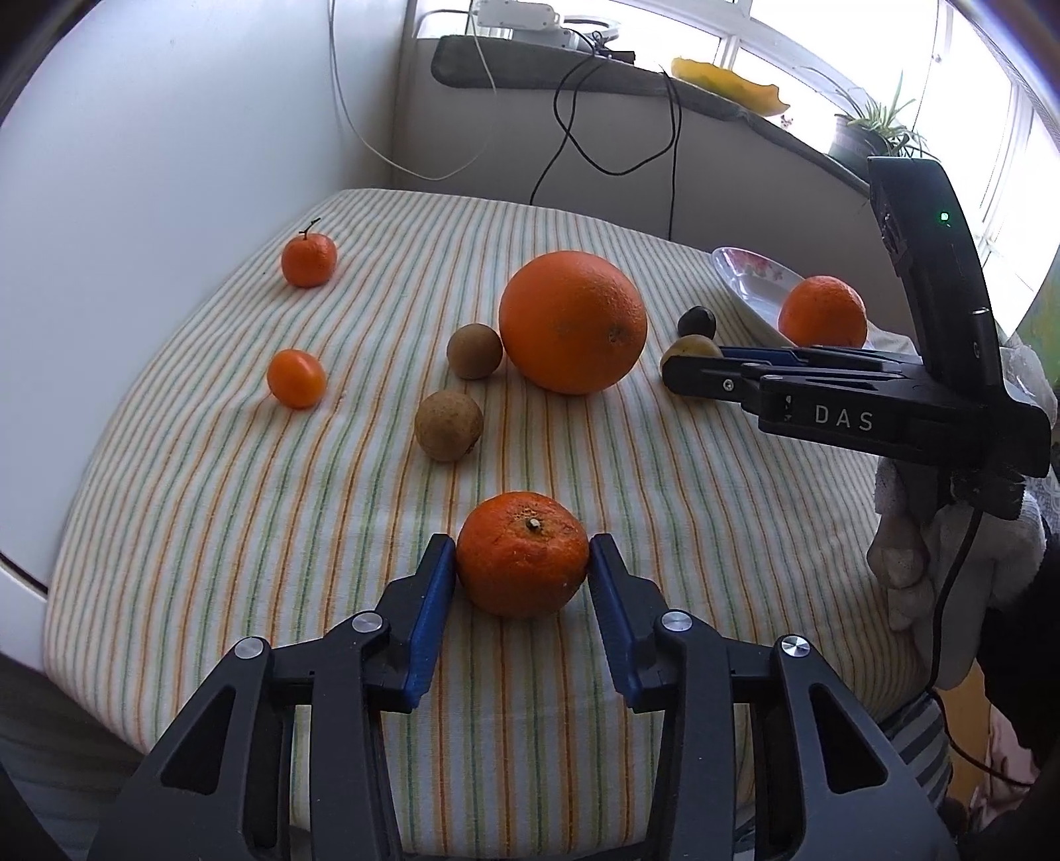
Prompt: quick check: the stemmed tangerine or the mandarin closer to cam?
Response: mandarin

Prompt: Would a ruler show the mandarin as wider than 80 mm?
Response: No

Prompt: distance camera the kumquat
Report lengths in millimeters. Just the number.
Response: 149

